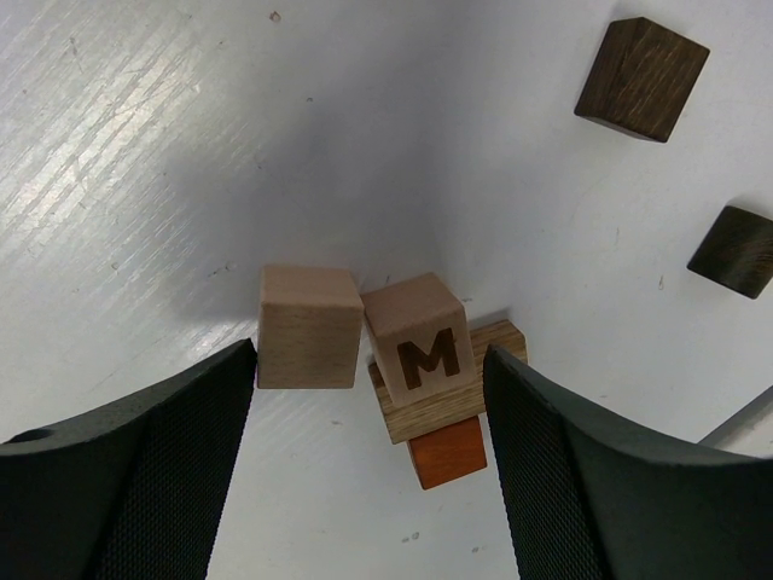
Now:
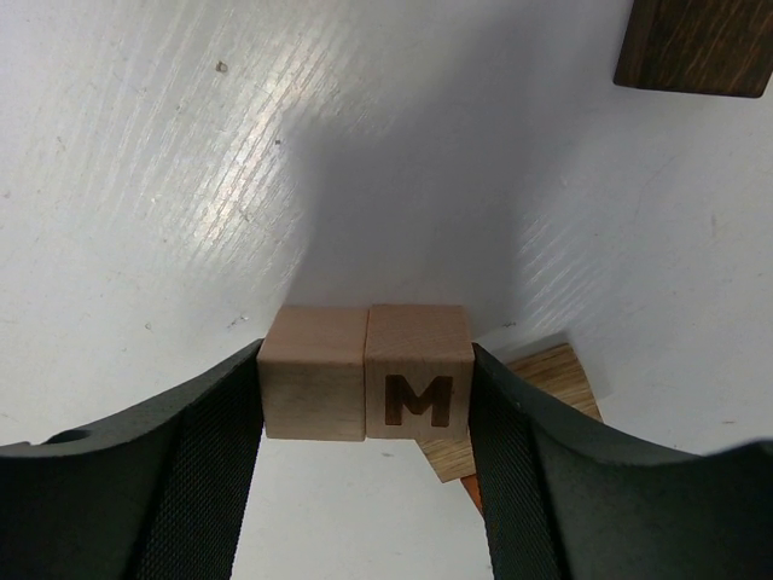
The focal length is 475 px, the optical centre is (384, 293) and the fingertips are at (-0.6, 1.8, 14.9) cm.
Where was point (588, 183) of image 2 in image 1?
[543, 186]
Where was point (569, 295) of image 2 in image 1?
[514, 278]
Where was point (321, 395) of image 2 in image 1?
[321, 339]
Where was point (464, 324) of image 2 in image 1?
[442, 285]
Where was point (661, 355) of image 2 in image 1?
[570, 336]
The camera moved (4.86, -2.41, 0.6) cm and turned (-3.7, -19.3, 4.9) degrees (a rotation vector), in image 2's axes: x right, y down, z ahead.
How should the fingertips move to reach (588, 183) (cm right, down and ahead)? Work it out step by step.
In image 1: (543, 186)
Lens distortion: small
Corrected for the turn = (543, 186) rotated by (3.7, 19.3, -4.9) degrees = (744, 104)
Parallax in x = 744 − 588 = 156 px
Pixels from centre = 744 − 384 = 360 px
Depth = (focal length × move right − pixels from centre × move ahead) / parallax = (475 × 4.86 − 360 × 0.6) / 156 = (2308.5 − 216) / 156 = 2092.5 / 156 = 13.4 cm
Right of the camera = (x − centre x) × depth / focal length = (588 − 384) × 13.4 / 475 = 5.8 cm
Down from the camera = (y − centre y) × depth / focal length = (183 − 293) × 13.4 / 475 = -3.1 cm
From the fingertips = (right, down, depth) − fingertips = (5.8, -3.1, 13.4) − (-0.6, 1.8, 14.9) = (6.4, -4.9, -1.5) cm
Is that point where the fingertips would close? no
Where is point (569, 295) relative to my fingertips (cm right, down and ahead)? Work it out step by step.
In image 1: (514, 278)
Lens distortion: small
Corrected for the turn = (514, 278) rotated by (3.7, 19.3, -4.9) degrees = (709, 221)
Parallax in x = 709 − 569 = 140 px
Pixels from centre = 709 − 384 = 325 px
Depth = (focal length × move right − pixels from centre × move ahead) / parallax = (475 × 4.86 − 325 × 0.6) / 140 = (2308.5 − 195) / 140 = 2113.5 / 140 = 15.1 cm
Right of the camera = (x − centre x) × depth / focal length = (569 − 384) × 15.1 / 475 = 5.9 cm
Down from the camera = (y − centre y) × depth / focal length = (295 − 293) × 15.1 / 475 = 0.1 cm
From the fingertips = (right, down, depth) − fingertips = (5.9, 0.1, 15.1) − (-0.6, 1.8, 14.9) = (6.5, -1.7, 0.2) cm
Is that point where the fingertips would close? no
